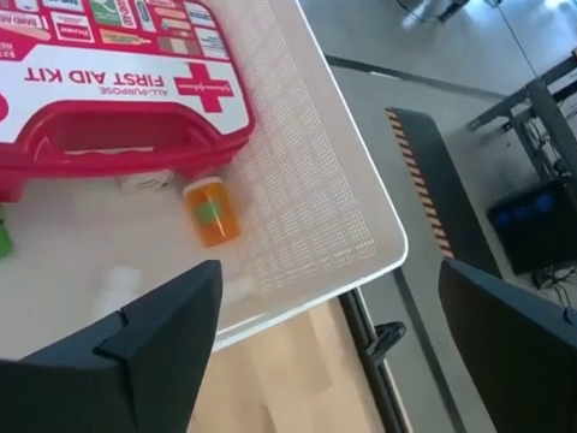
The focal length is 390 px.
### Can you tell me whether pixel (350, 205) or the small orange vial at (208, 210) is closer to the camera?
pixel (350, 205)

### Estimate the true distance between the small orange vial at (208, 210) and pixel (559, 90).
303.2 cm

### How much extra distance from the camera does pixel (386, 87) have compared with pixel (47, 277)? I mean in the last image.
209.5 cm

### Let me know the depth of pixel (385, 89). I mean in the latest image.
241.5 cm

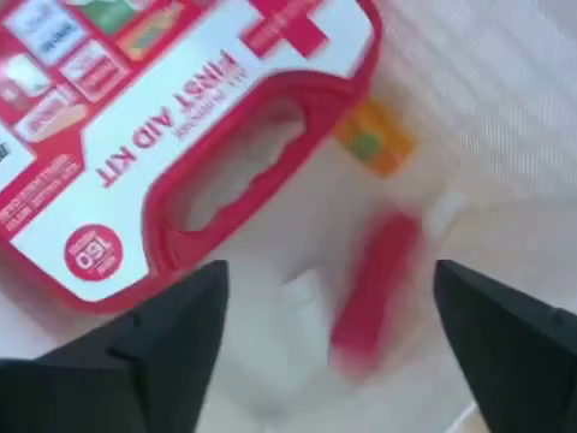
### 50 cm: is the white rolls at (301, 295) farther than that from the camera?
no

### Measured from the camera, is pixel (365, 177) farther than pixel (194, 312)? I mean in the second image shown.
yes

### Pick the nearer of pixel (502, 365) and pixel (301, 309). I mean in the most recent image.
pixel (502, 365)

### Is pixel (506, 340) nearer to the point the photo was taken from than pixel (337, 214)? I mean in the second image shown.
yes

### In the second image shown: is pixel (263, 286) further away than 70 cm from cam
no

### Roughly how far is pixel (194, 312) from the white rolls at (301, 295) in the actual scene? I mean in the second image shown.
23.5 cm

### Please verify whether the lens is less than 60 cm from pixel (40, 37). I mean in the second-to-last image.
yes

